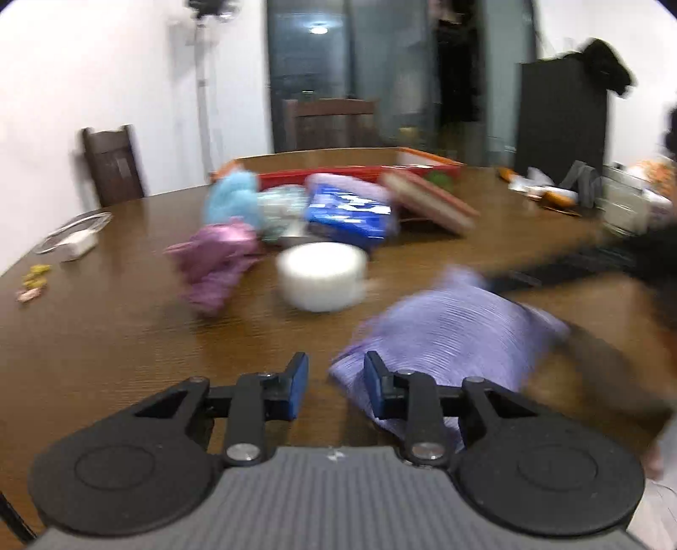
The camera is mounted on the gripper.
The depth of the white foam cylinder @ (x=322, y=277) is 215 mm.
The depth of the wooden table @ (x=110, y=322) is 218 mm.
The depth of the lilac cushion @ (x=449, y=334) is 156 mm.
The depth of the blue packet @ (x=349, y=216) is 295 mm.
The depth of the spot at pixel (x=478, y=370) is 142 mm.
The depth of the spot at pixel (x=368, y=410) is 145 mm.
